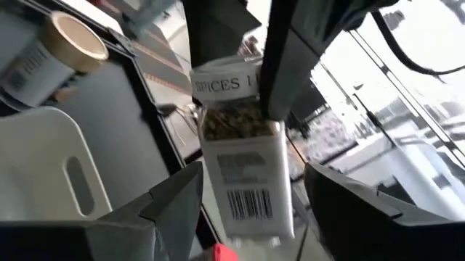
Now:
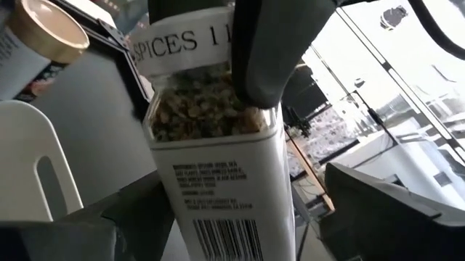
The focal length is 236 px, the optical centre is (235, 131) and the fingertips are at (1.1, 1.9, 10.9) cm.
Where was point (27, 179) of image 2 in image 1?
[58, 177]
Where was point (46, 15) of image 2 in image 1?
[72, 30]
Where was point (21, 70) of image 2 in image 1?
[48, 79]
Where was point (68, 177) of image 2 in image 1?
[95, 175]
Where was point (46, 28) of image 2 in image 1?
[73, 42]
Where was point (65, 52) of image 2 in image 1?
[86, 62]
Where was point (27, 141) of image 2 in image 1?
[58, 143]
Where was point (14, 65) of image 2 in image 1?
[43, 75]
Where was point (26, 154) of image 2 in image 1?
[56, 155]
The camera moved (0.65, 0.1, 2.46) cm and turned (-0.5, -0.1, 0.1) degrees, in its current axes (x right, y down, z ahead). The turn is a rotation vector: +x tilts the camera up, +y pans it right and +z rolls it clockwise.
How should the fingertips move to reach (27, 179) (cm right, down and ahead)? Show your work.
Same point in image 1: (58, 177)
Lens distortion: small
With the camera's turn undone = (58, 177) rotated by (0.5, 0.1, -0.1) degrees = (59, 175)
Shift in x = 59 - 27 = 32 px
Pixels from centre = 59 - 235 = -176 px
Depth = (focal length * move right - pixels from centre * move ahead) / shift = (236 * 0.65 - (-176) * 2.46) / 32 = (153.4 - (-432.96)) / 32 = 586.36 / 32 = 18.3 cm
Right of the camera ~ -16.4 cm
Down from the camera ~ 3.8 cm
From the fingertips = (right, down, depth) - fingertips = (-16.4, 3.8, 18.3) - (1.1, 1.9, 10.9) = (-17.5, 1.9, 7.4) cm
Between the fingers? no
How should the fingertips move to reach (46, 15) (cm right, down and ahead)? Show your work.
Same point in image 1: (72, 30)
Lens distortion: small
With the camera's turn undone = (72, 30) rotated by (0.5, 0.1, -0.1) degrees = (72, 28)
Shift in x = 72 - 46 = 26 px
Pixels from centre = 72 - 235 = -163 px
Depth = (focal length * move right - pixels from centre * move ahead) / shift = (236 * 0.65 - (-163) * 2.46) / 26 = (153.4 - (-400.98)) / 26 = 554.38 / 26 = 21.3 cm
Right of the camera ~ -17.4 cm
Down from the camera ~ -10.7 cm
From the fingertips = (right, down, depth) - fingertips = (-17.4, -10.7, 21.3) - (1.1, 1.9, 10.9) = (-18.5, -12.6, 10.4) cm
Between the fingers? no
